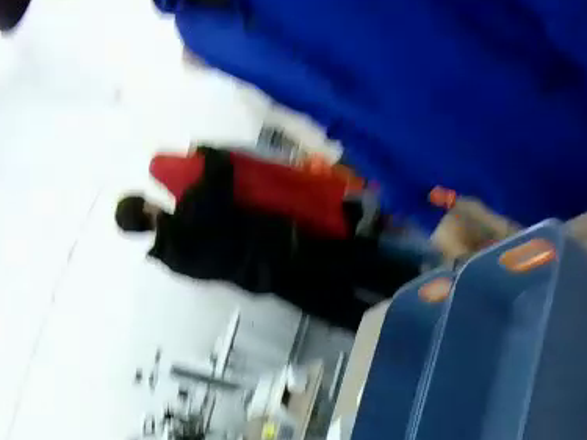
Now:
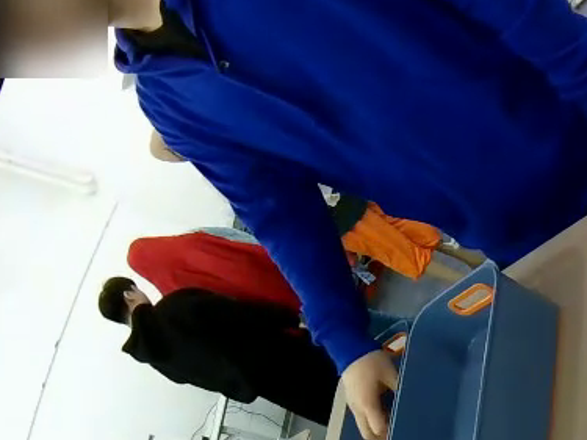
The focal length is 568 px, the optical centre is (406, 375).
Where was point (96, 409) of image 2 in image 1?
[105, 325]
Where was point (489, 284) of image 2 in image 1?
[548, 242]
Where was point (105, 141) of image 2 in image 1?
[132, 56]
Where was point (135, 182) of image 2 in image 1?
[160, 98]
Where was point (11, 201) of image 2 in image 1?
[32, 112]
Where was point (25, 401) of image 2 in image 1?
[34, 314]
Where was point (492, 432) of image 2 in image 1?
[543, 407]
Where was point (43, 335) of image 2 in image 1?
[56, 248]
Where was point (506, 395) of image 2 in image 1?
[560, 368]
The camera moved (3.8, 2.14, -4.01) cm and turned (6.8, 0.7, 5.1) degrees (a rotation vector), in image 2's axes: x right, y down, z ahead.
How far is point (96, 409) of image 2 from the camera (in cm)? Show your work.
Same point in image 1: (105, 325)
Lens distortion: too large to triangulate
Estimated depth ≈ 434.8 cm
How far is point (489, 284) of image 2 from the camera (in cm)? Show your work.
Same point in image 1: (548, 242)
Lens distortion: too large to triangulate
Estimated depth ≈ 62.4 cm
